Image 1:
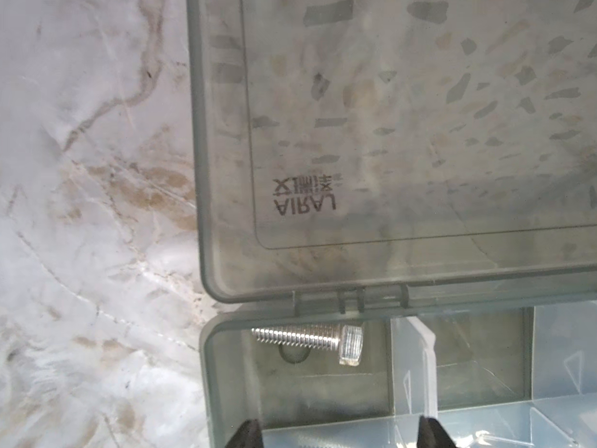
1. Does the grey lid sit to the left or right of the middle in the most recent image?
right
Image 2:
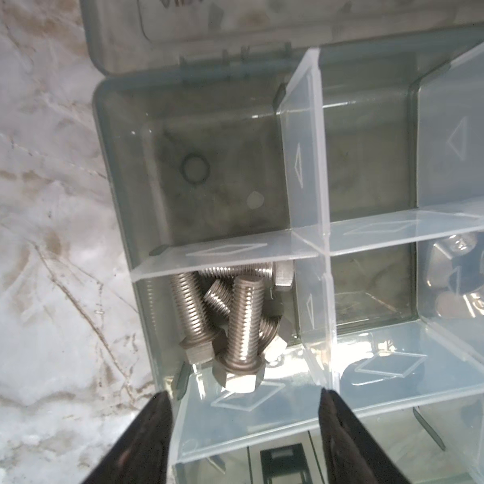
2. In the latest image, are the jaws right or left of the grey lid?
right
